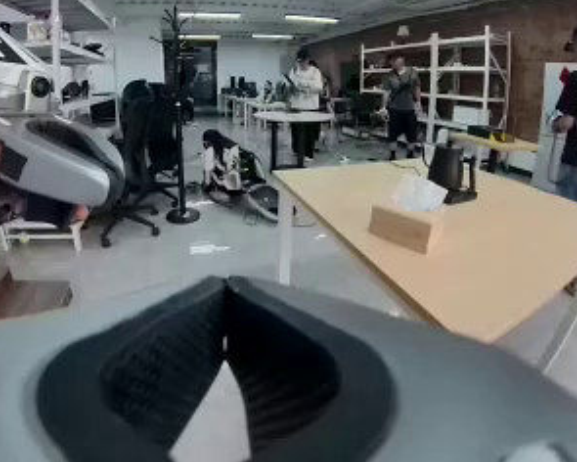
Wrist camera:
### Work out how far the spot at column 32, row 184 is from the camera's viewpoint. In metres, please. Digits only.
0.13

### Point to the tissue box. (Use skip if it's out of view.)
column 401, row 228

